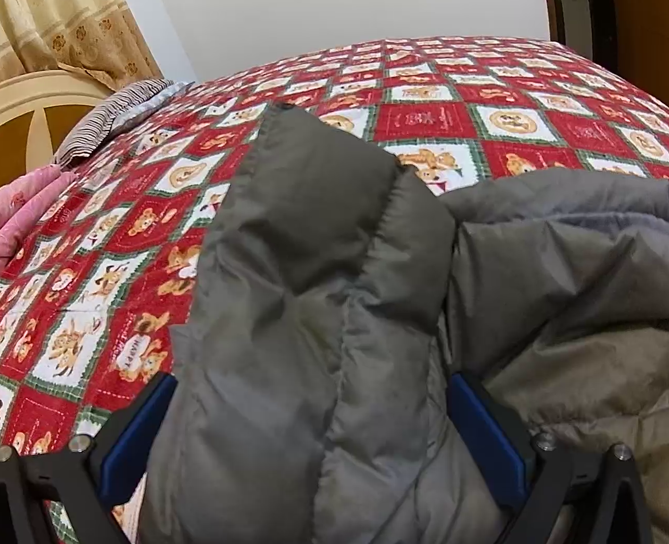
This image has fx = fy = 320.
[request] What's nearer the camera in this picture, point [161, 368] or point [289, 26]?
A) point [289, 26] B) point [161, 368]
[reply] B) point [161, 368]
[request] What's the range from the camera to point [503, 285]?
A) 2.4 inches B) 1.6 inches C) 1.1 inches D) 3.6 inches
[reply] D) 3.6 inches
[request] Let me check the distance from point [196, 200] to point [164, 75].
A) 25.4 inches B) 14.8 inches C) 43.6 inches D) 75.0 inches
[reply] D) 75.0 inches
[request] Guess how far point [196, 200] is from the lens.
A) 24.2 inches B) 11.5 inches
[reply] B) 11.5 inches
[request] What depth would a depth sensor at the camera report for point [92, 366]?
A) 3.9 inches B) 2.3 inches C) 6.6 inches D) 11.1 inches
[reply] C) 6.6 inches
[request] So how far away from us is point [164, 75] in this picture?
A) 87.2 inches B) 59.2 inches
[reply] B) 59.2 inches
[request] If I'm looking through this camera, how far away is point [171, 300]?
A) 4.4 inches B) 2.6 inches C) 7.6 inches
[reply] C) 7.6 inches
